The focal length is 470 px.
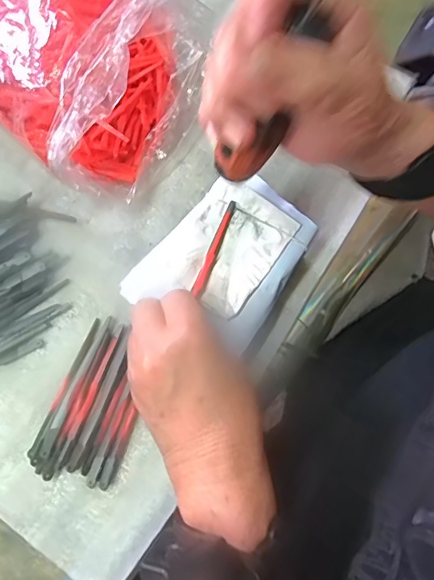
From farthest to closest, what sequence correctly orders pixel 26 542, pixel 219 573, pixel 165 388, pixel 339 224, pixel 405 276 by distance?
pixel 405 276 > pixel 339 224 > pixel 26 542 > pixel 165 388 > pixel 219 573

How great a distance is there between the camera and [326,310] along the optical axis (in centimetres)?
38.5

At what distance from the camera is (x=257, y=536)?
0.239 metres

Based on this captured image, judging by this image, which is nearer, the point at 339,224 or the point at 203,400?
the point at 203,400

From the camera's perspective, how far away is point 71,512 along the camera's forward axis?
1.080 feet

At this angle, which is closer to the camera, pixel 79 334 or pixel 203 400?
pixel 203 400

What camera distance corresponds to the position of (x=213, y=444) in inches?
9.81

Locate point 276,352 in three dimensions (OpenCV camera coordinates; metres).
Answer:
(0.042, 0.044, 0.366)

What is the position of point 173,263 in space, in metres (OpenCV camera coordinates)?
(-0.032, -0.019, 0.330)

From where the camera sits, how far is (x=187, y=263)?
0.329m

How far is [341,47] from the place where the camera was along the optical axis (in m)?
0.183

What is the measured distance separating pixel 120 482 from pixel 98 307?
0.399ft

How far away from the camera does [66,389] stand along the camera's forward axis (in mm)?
341

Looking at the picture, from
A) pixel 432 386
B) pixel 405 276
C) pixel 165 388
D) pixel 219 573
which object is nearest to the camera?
pixel 219 573

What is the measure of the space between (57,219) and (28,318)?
0.264ft

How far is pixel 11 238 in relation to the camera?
1.173 ft

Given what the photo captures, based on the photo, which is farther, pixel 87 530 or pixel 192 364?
pixel 87 530

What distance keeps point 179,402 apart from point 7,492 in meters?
0.167

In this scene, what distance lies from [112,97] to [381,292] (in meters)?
0.273

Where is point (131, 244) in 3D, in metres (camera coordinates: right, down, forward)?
(-0.069, -0.037, 0.367)

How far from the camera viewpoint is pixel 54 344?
0.353 m

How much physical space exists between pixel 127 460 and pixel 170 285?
0.413 ft

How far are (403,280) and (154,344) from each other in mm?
264
